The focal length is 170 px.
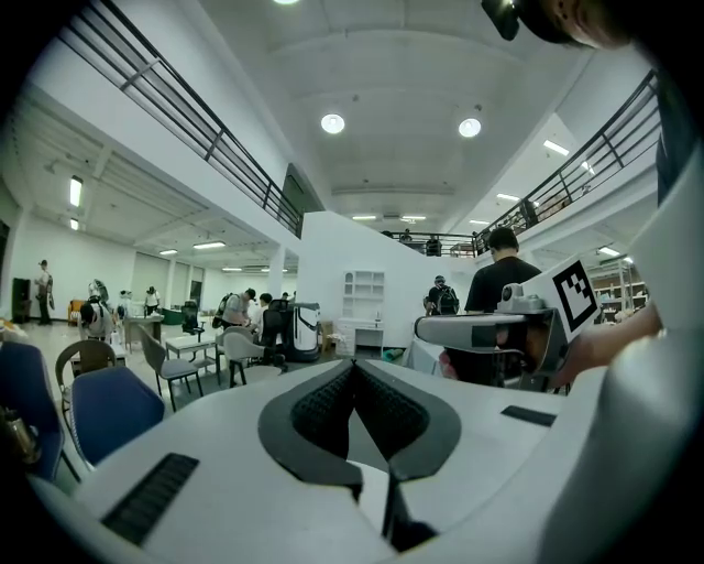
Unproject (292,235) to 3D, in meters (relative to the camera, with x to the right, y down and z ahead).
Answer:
(-1.628, -1.239, 4.322)

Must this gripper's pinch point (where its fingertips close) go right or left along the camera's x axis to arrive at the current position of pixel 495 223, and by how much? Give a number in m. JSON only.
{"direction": "right", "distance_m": 4.889}

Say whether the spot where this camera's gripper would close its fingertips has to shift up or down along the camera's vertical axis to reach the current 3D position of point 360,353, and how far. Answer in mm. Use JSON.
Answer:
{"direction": "down", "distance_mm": 1700}

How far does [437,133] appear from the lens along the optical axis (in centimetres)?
384.8

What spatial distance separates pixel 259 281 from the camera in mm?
7166

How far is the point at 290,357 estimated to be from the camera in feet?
9.877

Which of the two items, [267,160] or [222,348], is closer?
[222,348]

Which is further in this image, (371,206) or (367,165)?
(371,206)

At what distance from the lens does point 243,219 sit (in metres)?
2.538

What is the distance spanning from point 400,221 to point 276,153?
7547mm

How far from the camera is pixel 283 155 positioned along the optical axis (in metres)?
3.910

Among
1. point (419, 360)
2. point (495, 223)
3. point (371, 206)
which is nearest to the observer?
point (419, 360)

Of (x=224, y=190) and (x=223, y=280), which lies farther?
(x=223, y=280)

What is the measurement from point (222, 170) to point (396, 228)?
9138mm

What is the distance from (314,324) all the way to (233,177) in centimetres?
320.3

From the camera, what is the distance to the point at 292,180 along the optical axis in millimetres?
6121

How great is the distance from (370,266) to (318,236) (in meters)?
1.754

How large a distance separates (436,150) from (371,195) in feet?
11.744

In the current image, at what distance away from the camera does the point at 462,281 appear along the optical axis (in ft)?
19.642

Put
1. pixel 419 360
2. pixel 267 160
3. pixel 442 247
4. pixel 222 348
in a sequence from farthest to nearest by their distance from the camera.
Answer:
pixel 442 247
pixel 267 160
pixel 222 348
pixel 419 360

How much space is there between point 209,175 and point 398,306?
4.591 metres

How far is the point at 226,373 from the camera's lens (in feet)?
6.815

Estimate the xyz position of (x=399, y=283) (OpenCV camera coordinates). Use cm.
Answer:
(126.4, 8.1, 429.0)

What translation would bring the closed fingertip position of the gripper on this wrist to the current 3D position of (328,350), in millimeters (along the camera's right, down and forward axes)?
(-573, 1642, 3713)

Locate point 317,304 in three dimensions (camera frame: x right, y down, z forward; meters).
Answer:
(-0.826, 0.577, 3.928)

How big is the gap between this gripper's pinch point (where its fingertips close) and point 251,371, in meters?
1.899

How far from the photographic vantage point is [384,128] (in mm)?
3984
